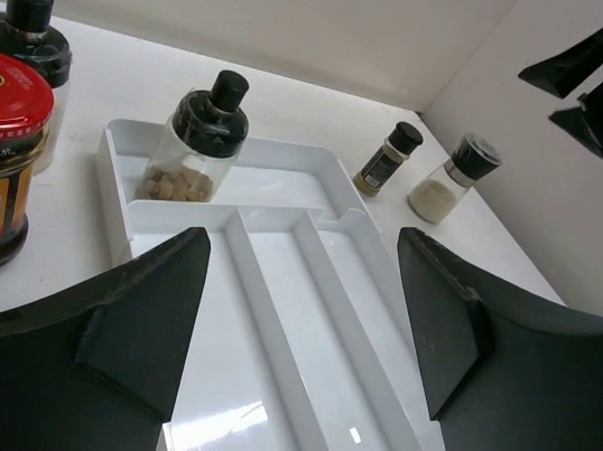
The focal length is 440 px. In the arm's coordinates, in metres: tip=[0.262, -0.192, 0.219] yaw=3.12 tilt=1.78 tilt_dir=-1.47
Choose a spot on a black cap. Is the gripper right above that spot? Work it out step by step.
Black cap: pixel (28, 9)
Spot straight below the gripper: below the picture
Offset right in the picture ~ -0.168 m
Offset up in the picture ~ 0.175 m
Picture right, in the arm's axes = (cos(yaw), sin(yaw)) = (cos(3.12), sin(3.12)) = (-1.000, 0.022)
Picture up, in the arm's axes = (-sin(yaw), cos(yaw)) = (-0.022, -1.000)
Move = offset right * picture right + offset up * picture up = -0.168 * (-1.000, 0.022) + 0.175 * (-0.022, -1.000) = (0.164, -0.179) m
New position = tip + move = (0.262, -0.192) + (0.164, -0.179) = (0.426, -0.371) m
Length of the move = sqrt(0.164**2 + (-0.179)**2) = 0.243 m
Lined up (within 0.02 m)? 0.243 >= 0.02, so no
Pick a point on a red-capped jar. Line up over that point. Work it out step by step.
Red-capped jar: pixel (8, 97)
Spot straight below the gripper: below the picture
Offset right in the picture ~ -0.135 m
Offset up in the picture ~ 0.093 m
Picture right, in the arm's axes = (cos(yaw), sin(yaw)) = (cos(3.12), sin(3.12)) = (-1.000, 0.022)
Picture up, in the arm's axes = (-sin(yaw), cos(yaw)) = (-0.022, -1.000)
Move = offset right * picture right + offset up * picture up = -0.135 * (-1.000, 0.022) + 0.093 * (-0.022, -1.000) = (0.133, -0.096) m
New position = tip + move = (0.262, -0.192) + (0.133, -0.096) = (0.395, -0.288) m
Length of the move = sqrt(0.133**2 + (-0.096)**2) = 0.164 m
Already lined up (within 0.02 m)? 0.164 >= 0.02, so no
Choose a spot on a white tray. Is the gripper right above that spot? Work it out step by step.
White tray: pixel (275, 325)
Spot straight below the gripper: below the picture
Offset right in the picture ~ 0.072 m
Offset up in the picture ~ 0.101 m
Picture right, in the arm's axes = (cos(yaw), sin(yaw)) = (cos(3.12), sin(3.12)) = (-1.000, 0.022)
Picture up, in the arm's axes = (-sin(yaw), cos(yaw)) = (-0.022, -1.000)
Move = offset right * picture right + offset up * picture up = 0.072 * (-1.000, 0.022) + 0.101 * (-0.022, -1.000) = (-0.074, -0.099) m
New position = tip + move = (0.262, -0.192) + (-0.074, -0.099) = (0.188, -0.291) m
Length of the move = sqrt((-0.074)**2 + (-0.099)**2) = 0.124 m
Lined up (within 0.02 m)? 0.124 >= 0.02, so no
